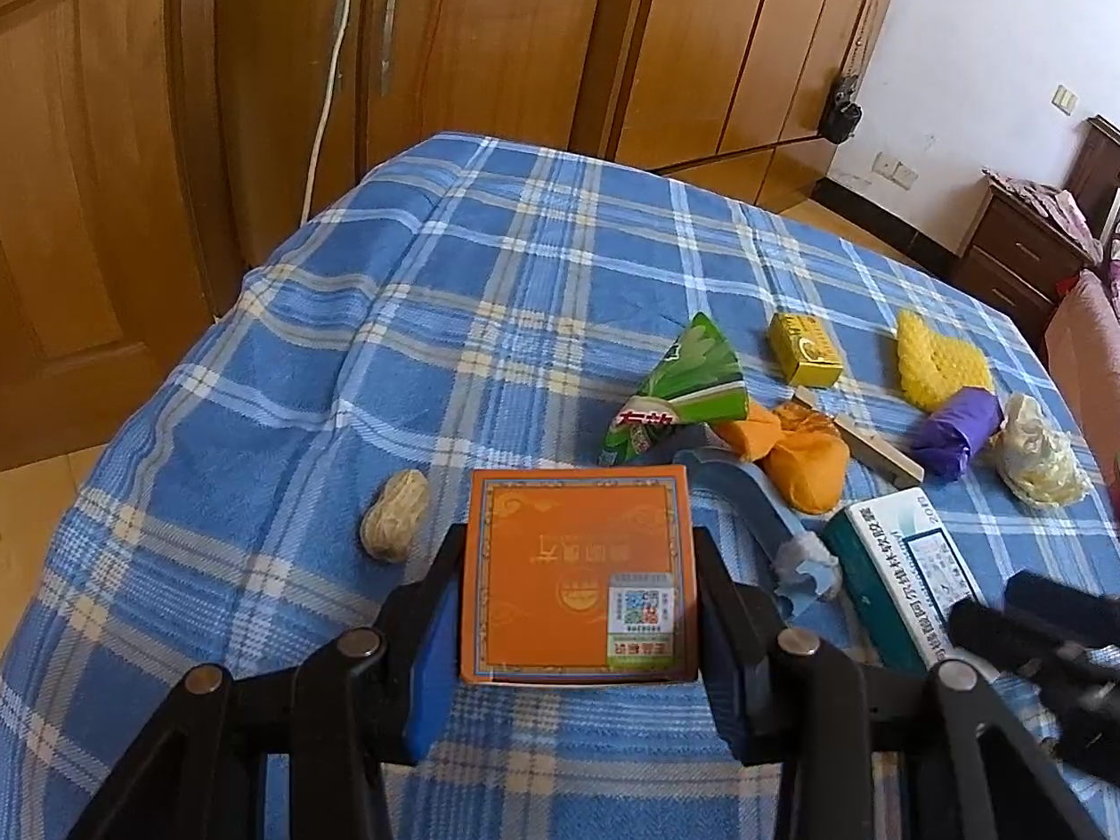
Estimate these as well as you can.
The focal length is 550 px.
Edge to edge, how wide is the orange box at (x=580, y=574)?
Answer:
I'd say 4.3cm.
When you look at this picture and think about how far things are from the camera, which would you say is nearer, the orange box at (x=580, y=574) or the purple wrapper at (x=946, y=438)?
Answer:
The orange box is nearer the lens.
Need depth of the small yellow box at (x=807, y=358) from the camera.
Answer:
Looks like 24.9cm.
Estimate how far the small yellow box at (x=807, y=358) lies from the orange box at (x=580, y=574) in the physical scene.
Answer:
About 19.3cm apart.
